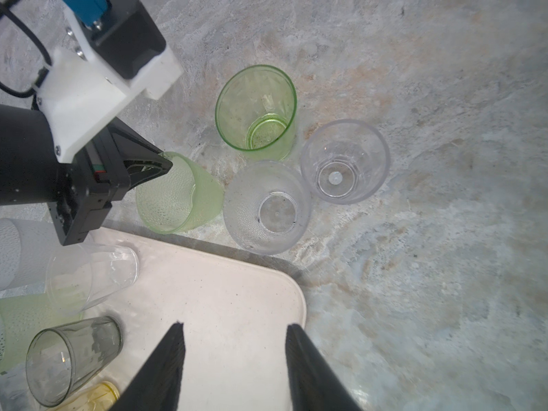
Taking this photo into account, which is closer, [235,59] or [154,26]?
[154,26]

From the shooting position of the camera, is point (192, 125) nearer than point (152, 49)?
No

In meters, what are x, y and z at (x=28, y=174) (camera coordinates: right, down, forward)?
(-0.140, -0.017, 0.109)

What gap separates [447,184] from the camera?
245 millimetres

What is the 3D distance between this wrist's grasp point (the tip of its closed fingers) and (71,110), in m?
0.144

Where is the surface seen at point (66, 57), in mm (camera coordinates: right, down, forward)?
(-108, -73, 103)

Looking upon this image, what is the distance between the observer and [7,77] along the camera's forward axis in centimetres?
38.6

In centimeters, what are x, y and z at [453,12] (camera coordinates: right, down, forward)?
(17.2, -17.7, 26.0)

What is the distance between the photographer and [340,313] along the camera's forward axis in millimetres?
248

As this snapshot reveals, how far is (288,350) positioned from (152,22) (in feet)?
0.518

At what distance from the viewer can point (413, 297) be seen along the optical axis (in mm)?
240

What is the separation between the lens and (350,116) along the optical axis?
0.267m

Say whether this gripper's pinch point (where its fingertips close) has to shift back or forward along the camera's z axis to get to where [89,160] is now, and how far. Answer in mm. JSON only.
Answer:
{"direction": "forward", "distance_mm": 32}

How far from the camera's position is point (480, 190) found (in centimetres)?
24.1

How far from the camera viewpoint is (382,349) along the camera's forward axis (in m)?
0.239

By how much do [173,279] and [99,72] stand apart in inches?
9.27

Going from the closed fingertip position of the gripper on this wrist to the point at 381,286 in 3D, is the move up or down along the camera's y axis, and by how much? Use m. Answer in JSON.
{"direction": "down", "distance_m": 0.024}

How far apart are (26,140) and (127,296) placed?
24.3cm

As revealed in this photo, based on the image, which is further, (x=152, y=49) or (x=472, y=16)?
(x=472, y=16)

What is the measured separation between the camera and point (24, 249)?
0.209 metres

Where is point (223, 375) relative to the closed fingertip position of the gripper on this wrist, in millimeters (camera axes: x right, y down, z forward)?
(-42, 132, 164)

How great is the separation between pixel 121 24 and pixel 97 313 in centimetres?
34.7

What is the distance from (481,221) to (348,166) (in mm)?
118

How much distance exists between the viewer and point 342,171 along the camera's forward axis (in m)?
0.255

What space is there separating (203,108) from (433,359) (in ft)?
1.156
